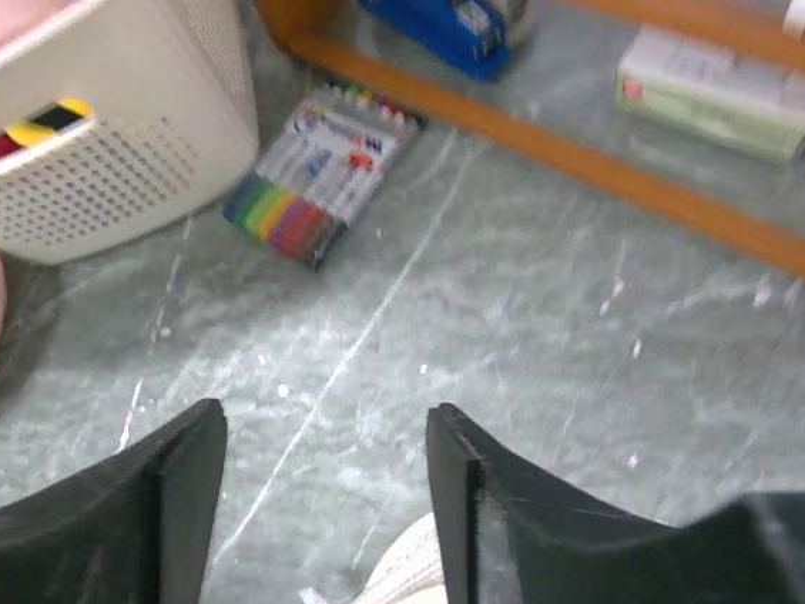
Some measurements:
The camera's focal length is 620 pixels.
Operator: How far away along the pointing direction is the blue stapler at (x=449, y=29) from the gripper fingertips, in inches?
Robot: Ignoring sideways offset, the blue stapler at (x=449, y=29) is ahead of the fingertips along the approach axis by 14.4 inches.
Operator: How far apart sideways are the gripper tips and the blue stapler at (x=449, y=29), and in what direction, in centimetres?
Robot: The lateral move that lines the hand up with the blue stapler at (x=449, y=29) is 7.5 centimetres to the right.
